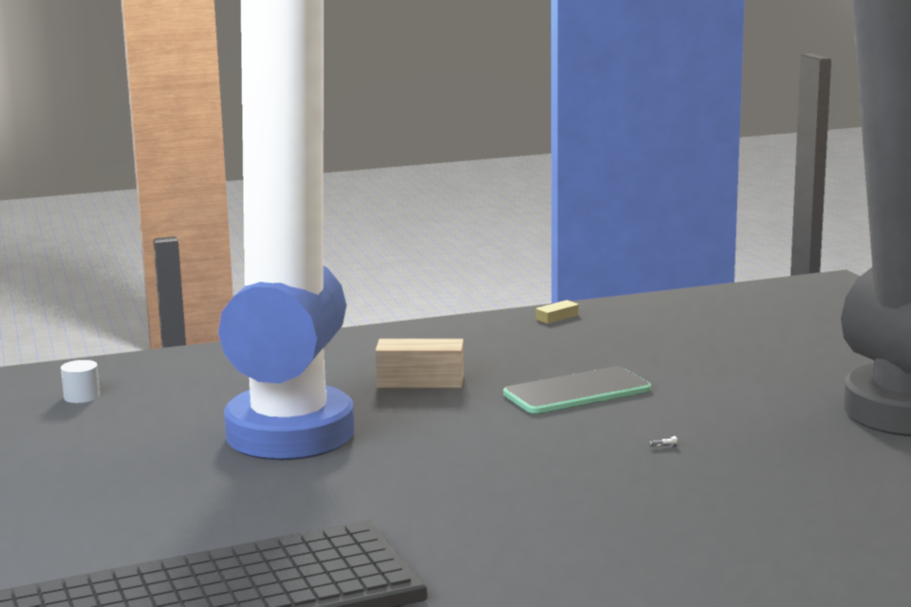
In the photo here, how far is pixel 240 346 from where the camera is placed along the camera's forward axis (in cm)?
142.7

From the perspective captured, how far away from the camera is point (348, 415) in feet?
4.840

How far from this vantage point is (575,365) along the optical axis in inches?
66.28

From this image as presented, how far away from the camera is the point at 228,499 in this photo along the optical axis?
1365mm

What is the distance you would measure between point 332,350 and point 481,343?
17.0 centimetres

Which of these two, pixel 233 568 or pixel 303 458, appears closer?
pixel 233 568

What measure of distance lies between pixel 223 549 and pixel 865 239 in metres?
4.122

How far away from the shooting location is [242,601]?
3.770 feet

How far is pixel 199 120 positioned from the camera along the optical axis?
394.4 cm

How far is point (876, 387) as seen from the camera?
1.502 meters

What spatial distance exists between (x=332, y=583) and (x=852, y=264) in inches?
150.98

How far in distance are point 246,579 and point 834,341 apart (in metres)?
0.830

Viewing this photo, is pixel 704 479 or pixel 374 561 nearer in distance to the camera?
pixel 374 561

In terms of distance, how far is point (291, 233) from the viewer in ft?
4.610

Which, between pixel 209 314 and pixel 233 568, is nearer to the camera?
pixel 233 568

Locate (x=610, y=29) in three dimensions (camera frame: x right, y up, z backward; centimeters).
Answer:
(29.1, 51.3, -289.0)

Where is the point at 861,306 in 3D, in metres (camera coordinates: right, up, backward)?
(0.395, -0.003, -1.499)
